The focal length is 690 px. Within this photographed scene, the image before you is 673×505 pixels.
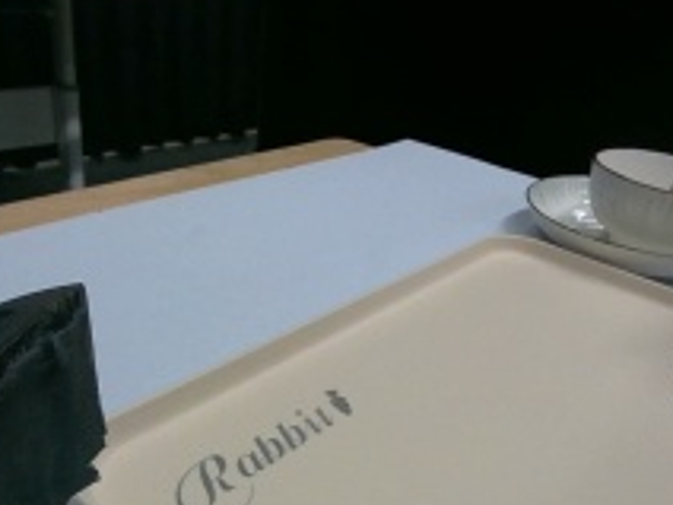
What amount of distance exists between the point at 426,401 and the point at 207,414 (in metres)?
0.104

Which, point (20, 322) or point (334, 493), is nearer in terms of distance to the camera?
point (20, 322)

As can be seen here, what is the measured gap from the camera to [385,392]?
335 millimetres

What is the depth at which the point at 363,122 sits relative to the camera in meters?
1.279

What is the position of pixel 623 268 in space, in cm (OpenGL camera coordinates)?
(20.5, -1.1, -48.1)

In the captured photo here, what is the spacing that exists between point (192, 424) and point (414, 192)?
38.4 cm

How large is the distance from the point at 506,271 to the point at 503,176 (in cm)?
25.0

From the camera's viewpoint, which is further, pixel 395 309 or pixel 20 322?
pixel 395 309

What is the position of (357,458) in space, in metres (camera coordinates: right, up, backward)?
(0.009, -0.088, -0.289)

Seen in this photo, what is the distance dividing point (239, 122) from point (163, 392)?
2.530 metres

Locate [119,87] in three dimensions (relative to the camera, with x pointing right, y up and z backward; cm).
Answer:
(-72.1, 54.7, -236.6)

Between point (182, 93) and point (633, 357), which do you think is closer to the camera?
point (633, 357)

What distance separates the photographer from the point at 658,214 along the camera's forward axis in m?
0.468

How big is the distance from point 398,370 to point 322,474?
0.090 metres

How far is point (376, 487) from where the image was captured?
27.4 cm

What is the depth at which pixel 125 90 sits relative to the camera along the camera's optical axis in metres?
2.389

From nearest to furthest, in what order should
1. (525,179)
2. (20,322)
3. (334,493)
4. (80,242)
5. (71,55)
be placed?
(20,322), (334,493), (80,242), (525,179), (71,55)

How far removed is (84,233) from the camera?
48.0 cm

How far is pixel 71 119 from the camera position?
6.076 feet

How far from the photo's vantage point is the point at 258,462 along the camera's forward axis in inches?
11.06

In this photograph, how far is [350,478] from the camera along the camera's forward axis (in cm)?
27.8

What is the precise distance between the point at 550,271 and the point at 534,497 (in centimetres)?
24.1

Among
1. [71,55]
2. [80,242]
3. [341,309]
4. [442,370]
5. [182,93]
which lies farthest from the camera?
[182,93]
